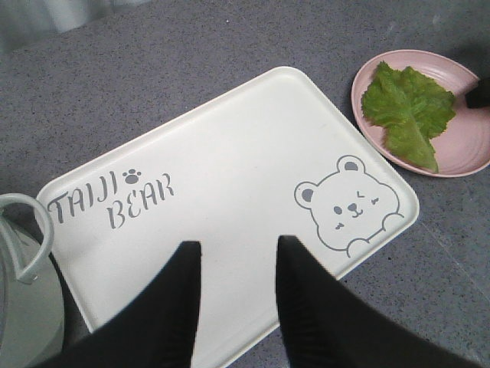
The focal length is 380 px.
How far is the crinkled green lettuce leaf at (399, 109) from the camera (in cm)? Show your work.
Real size ≈ 10.9 cm
Endpoints: (365, 92), (442, 131)
Size in the image = √((442 - 365)² + (131 - 92)²) = 86 px
Distance = focal length · real size / size in the image = 380 · 10.9 / 86 = 48.2 cm
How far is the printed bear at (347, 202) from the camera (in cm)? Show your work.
Real size ≈ 8.6 cm
Endpoints: (328, 175), (373, 237)
Size in the image = √((373 - 328)² + (237 - 175)²) = 77 px
Distance = focal length · real size / size in the image = 380 · 8.6 / 77 = 42.4 cm
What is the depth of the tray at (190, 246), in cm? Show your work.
Real size ≈ 37.2 cm
Endpoints: (77, 304), (377, 152)
Size in the image = √((377 - 77)² + (304 - 152)²) = 336 px
Distance = focal length · real size / size in the image = 380 · 37.2 / 336 = 42.1 cm
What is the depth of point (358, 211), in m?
0.437
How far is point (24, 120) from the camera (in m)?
0.465
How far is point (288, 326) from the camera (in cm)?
10.2
